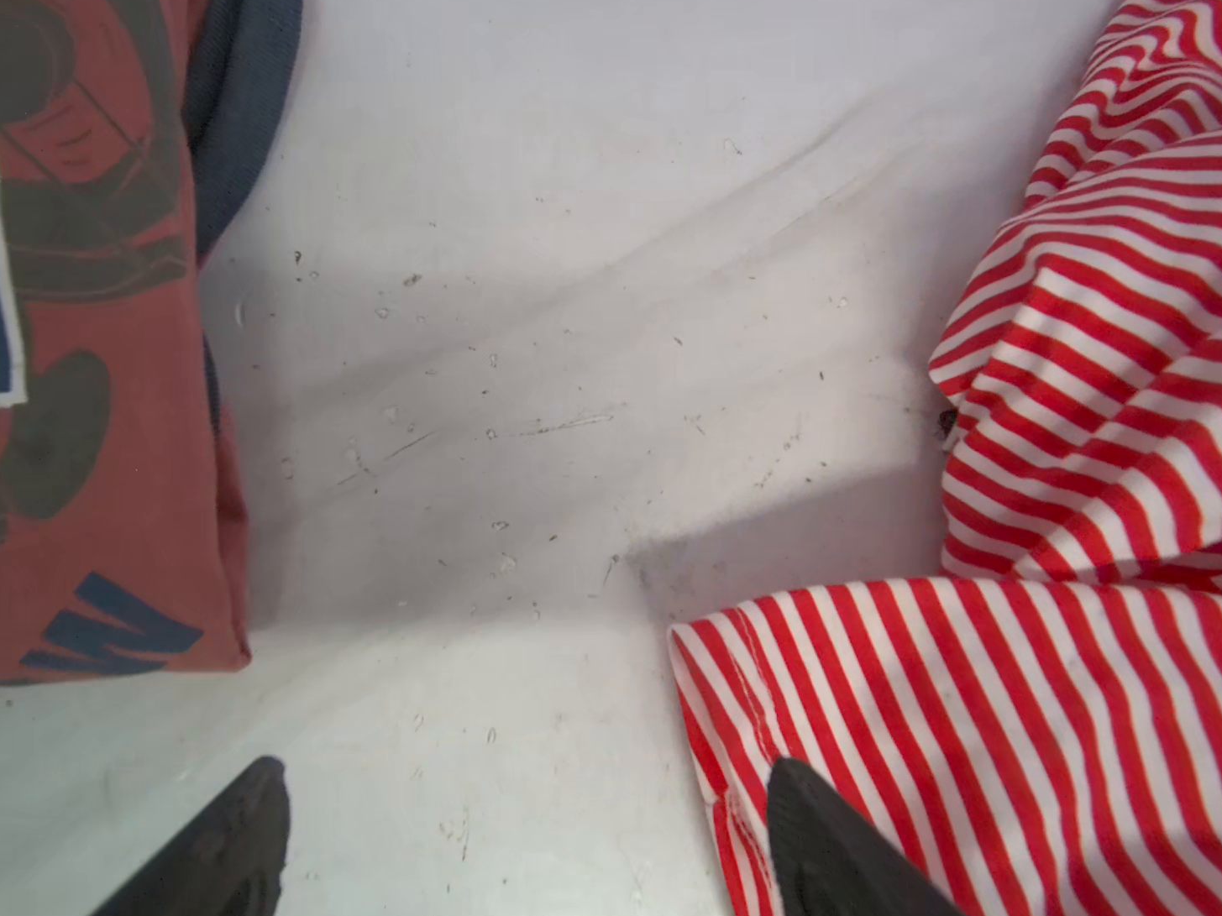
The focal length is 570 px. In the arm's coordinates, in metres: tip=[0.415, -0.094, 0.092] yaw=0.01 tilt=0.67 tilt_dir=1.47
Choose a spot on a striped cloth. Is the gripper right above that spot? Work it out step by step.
Striped cloth: pixel (1078, 714)
Going straight down, the gripper lands at: (507, 713)
Error right in the image ≈ 0.137 m
Error up in the image ≈ 0.004 m
Image right, in the arm's axes = (cos(yaw), sin(yaw)) = (cos(0.01), sin(0.01)) = (1.000, 0.010)
Image up, in the arm's axes = (-sin(yaw), cos(yaw)) = (-0.010, 1.000)
Move = error right × image right + error up × image up = 0.137 × (1.000, 0.010) + 0.004 × (-0.010, 1.000) = (0.137, 0.005) m
Target = tip + move = (0.415, -0.094) + (0.137, 0.005) = (0.552, -0.089) m
Distance to move = √(0.137² + 0.005²) = 0.137 m
Lined up (within 0.02 m)? 0.137 ≥ 0.02, so no
